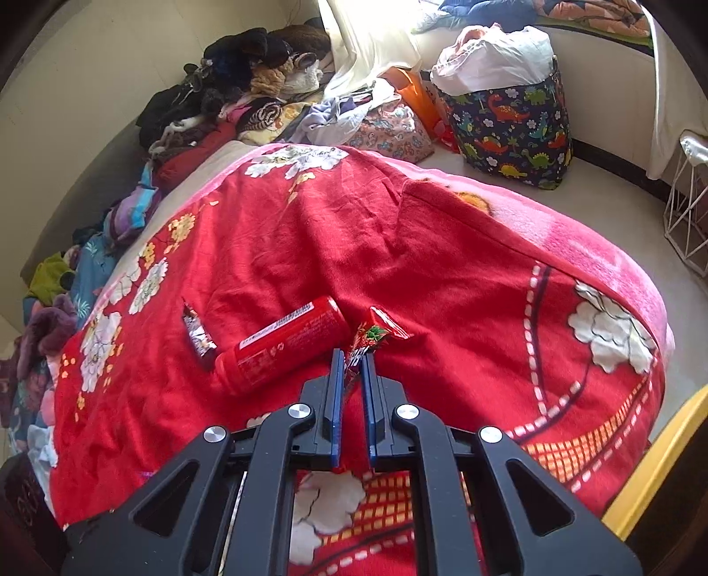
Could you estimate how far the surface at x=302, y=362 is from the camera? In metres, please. 0.168 m.
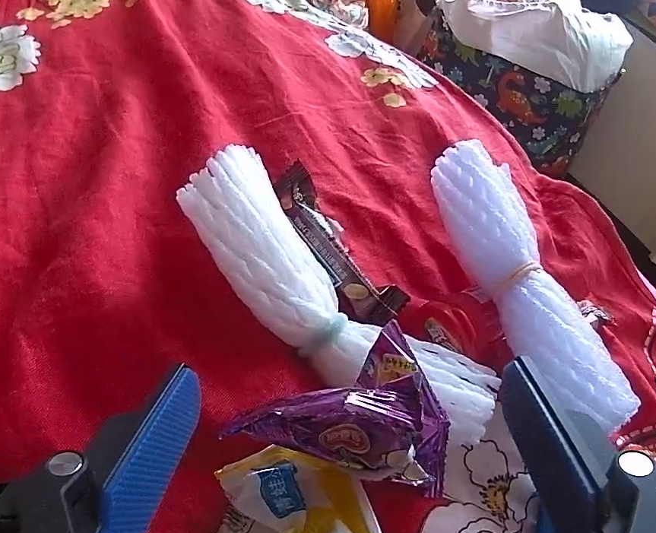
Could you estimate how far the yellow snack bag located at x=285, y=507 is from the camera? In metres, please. 0.117 m.
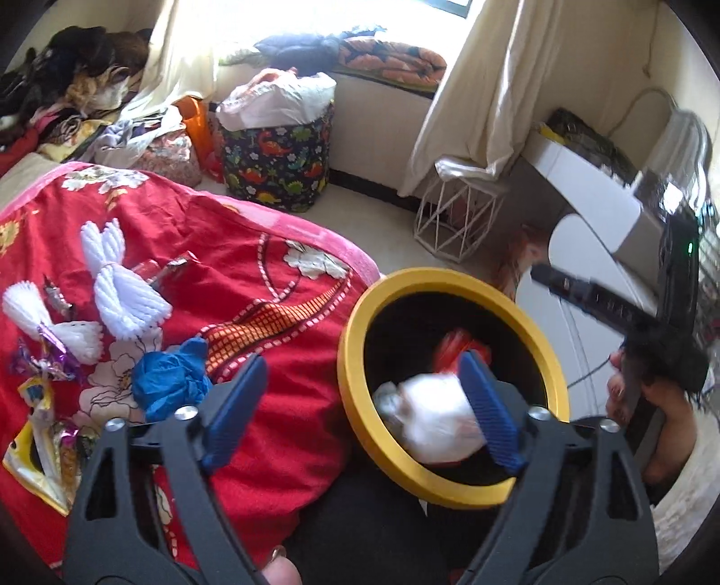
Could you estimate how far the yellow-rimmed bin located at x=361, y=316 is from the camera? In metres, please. 0.248 m.
